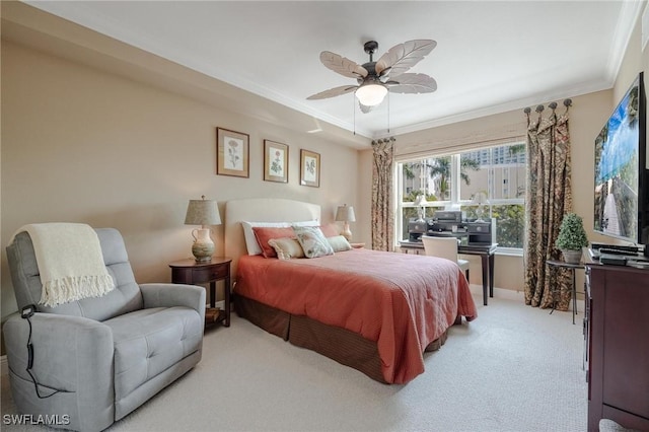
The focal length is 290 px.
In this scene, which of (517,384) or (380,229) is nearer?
(517,384)

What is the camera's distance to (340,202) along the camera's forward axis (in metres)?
5.05

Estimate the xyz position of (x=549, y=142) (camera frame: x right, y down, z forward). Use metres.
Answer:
(2.70, -0.88, 3.46)

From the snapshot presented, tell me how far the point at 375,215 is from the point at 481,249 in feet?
6.25

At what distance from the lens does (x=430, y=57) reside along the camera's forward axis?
2701mm

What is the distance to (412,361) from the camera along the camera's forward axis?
1.86m

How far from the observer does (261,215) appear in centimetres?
368

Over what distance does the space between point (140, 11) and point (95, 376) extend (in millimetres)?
2414

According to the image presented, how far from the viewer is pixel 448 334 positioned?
275 centimetres

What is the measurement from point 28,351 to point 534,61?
4406 mm

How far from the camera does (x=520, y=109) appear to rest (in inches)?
146

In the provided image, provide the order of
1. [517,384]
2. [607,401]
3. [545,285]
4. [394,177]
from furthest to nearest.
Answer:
[394,177]
[545,285]
[517,384]
[607,401]

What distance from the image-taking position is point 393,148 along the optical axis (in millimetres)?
4922

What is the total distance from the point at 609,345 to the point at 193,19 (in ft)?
10.8

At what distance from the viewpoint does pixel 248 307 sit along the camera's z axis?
3.05 m

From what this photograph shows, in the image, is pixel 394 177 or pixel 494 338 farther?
pixel 394 177

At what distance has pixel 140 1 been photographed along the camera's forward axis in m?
2.02

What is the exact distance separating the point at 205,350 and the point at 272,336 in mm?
589

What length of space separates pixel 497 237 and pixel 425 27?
308 centimetres

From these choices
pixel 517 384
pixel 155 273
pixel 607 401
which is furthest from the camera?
pixel 155 273

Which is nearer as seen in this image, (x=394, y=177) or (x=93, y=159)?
(x=93, y=159)

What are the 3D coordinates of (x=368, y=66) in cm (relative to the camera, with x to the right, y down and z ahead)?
(35, -118, 227)

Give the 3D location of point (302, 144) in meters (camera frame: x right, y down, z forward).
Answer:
(-0.33, -1.08, 4.36)
